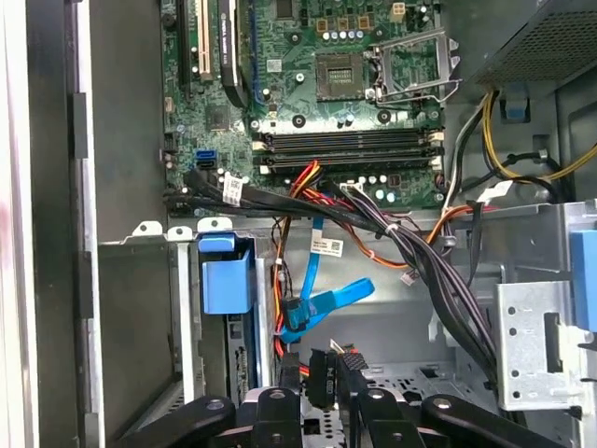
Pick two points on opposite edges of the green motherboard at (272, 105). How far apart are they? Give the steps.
True span: about 24.3 cm
Endpoints: (164, 105), (440, 105)
Apparent span = 440 - 164 = 276 px
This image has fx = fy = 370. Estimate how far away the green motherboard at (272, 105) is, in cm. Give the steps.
Distance = focal length * true span / apparent span = 370 * 24.3 / 276 = 32.6 cm
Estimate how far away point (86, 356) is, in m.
0.172
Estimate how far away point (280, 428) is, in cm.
9.1
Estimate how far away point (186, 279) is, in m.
0.186
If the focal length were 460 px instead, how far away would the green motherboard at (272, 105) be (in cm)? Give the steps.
Distance = focal length * true span / apparent span = 460 * 24.3 / 276 = 40.5 cm
